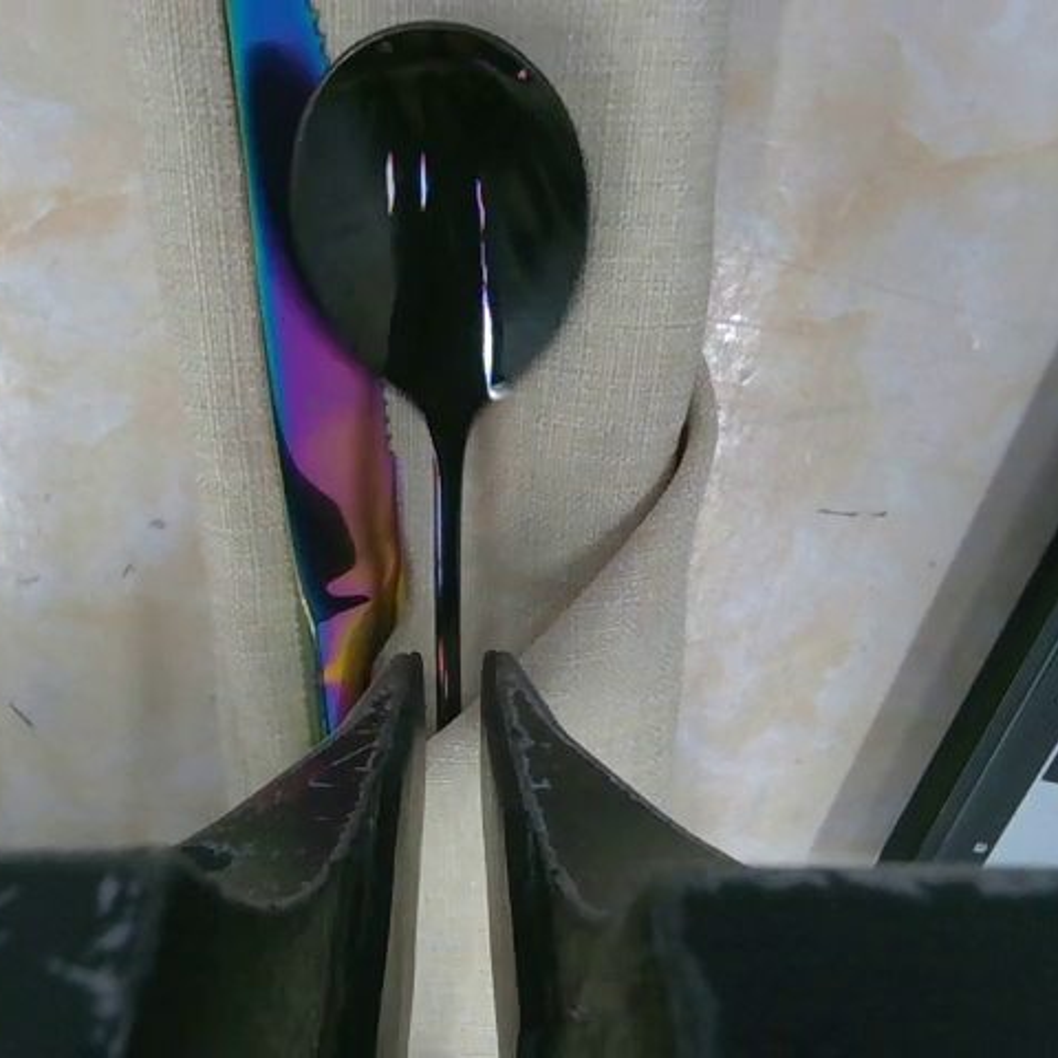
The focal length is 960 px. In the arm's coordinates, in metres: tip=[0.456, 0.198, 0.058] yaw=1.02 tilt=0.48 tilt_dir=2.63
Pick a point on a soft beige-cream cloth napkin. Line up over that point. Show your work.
Soft beige-cream cloth napkin: pixel (585, 479)
Going straight down, the gripper lands at: (457, 620)
Gap right in the image ≈ 0.020 m
Gap up in the image ≈ 0.026 m
Image right, in the arm's axes = (cos(yaw), sin(yaw)) = (cos(1.02), sin(1.02)) = (0.523, 0.852)
Image up, in the arm's axes = (-sin(yaw), cos(yaw)) = (-0.852, 0.523)
Move = gap right · image right + gap up · image up = 0.020 · (0.523, 0.852) + 0.026 · (-0.852, 0.523) = (-0.012, 0.031) m
Goal = tip + move = (0.456, 0.198) + (-0.012, 0.031) = (0.444, 0.229) m
Length of the move = √((-0.012)² + 0.031²) = 0.033 m
Already lined up (within 0.02 m)? 0.033 ≥ 0.02, so no
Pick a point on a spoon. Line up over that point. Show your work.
Spoon: pixel (435, 230)
Going straight down, the gripper lands at: (457, 620)
Gap right in the image ≈ -0.002 m
Gap up in the image ≈ 0.064 m
Image right, in the arm's axes = (cos(yaw), sin(yaw)) = (cos(1.02), sin(1.02)) = (0.523, 0.852)
Image up, in the arm's axes = (-sin(yaw), cos(yaw)) = (-0.852, 0.523)
Move = gap right · image right + gap up · image up = -0.002 · (0.523, 0.852) + 0.064 · (-0.852, 0.523) = (-0.056, 0.032) m
Goal = tip + move = (0.456, 0.198) + (-0.056, 0.032) = (0.400, 0.230) m
Length of the move = √((-0.056)² + 0.032²) = 0.064 m
Already lined up (within 0.02 m)? 0.064 ≥ 0.02, so no
